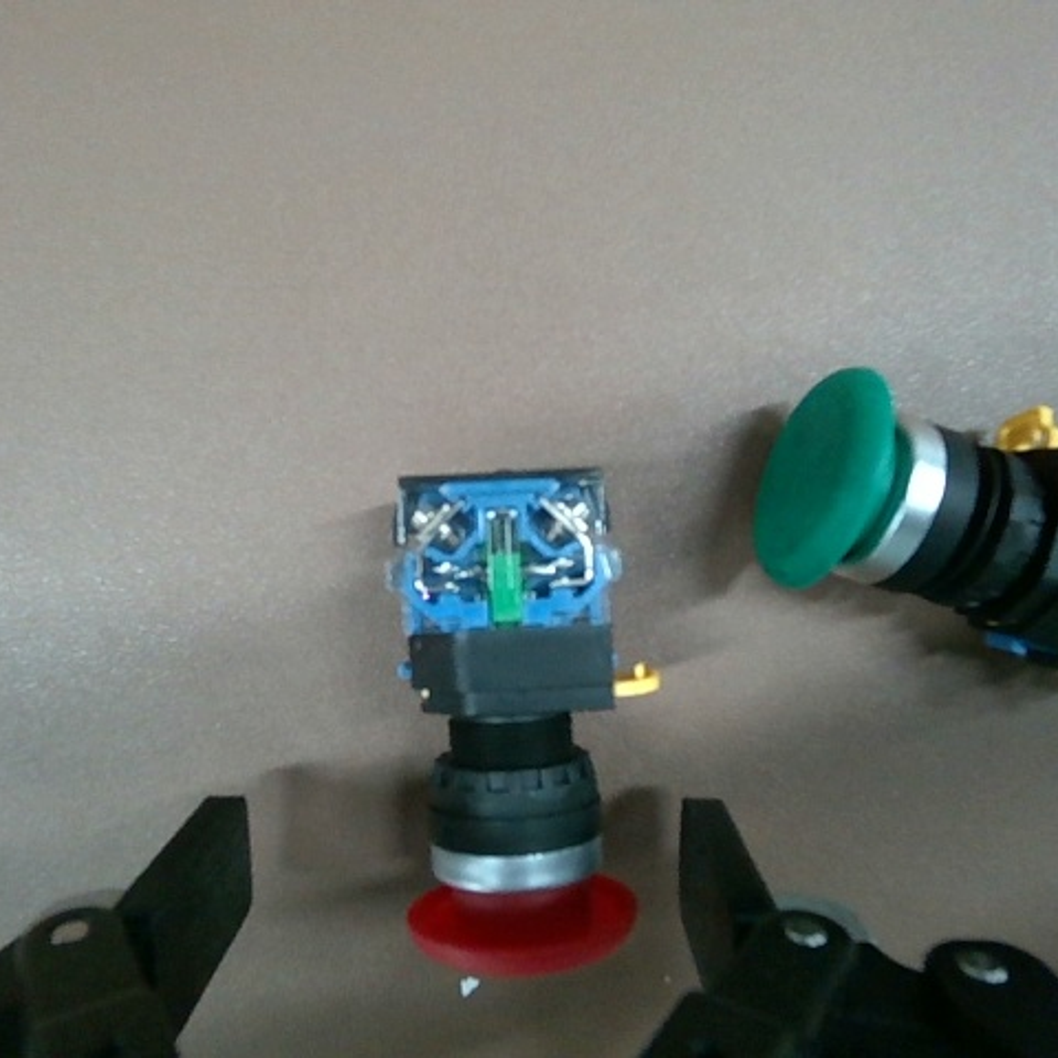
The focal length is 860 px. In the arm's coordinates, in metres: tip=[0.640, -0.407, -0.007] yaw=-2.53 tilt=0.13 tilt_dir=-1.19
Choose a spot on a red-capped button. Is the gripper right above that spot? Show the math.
Red-capped button: at (508, 752)
Where the gripper would land: (464, 861)
Error right in the picture ~ 0.008 m
Error up in the picture ~ 0.026 m
Picture right, in the arm's axes = (cos(yaw), sin(yaw)) = (cos(-2.53), sin(-2.53)) = (-0.819, -0.574)
Picture up, in the arm's axes = (-sin(yaw), cos(yaw)) = (0.574, -0.819)
Move = error right * picture right + error up * picture up = 0.008 * (-0.819, -0.574) + 0.026 * (0.574, -0.819) = (0.008, -0.026) m
Goal = tip + move = (0.640, -0.407) + (0.008, -0.026) = (0.648, -0.433) m
Distance to move = sqrt(0.008**2 + (-0.026)**2) = 0.027 m
Lined up (within 0.02 m)? 0.027 >= 0.02, so no
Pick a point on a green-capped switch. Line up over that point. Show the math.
Green-capped switch: at (953, 519)
Where the gripper would land: (464, 861)
Error right in the picture ~ 0.079 m
Error up in the picture ~ 0.062 m
Picture right, in the arm's axes = (cos(yaw), sin(yaw)) = (cos(-2.53), sin(-2.53)) = (-0.819, -0.574)
Picture up, in the arm's axes = (-sin(yaw), cos(yaw)) = (0.574, -0.819)
Move = error right * picture right + error up * picture up = 0.079 * (-0.819, -0.574) + 0.062 * (0.574, -0.819) = (-0.029, -0.096) m
Goal = tip + move = (0.640, -0.407) + (-0.029, -0.096) = (0.611, -0.503) m
Distance to move = sqrt((-0.029)**2 + (-0.096)**2) = 0.100 m
Already lined up (within 0.02 m)? 0.100 >= 0.02, so no
